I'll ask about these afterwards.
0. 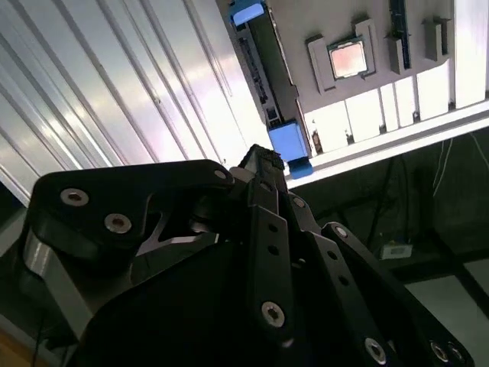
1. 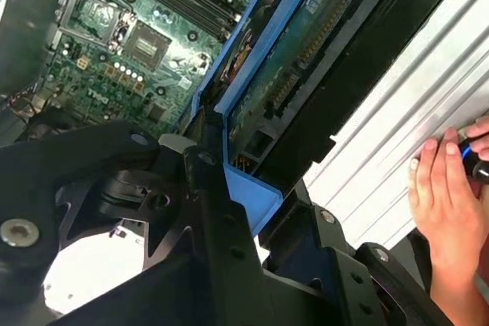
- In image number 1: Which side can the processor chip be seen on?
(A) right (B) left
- (B)
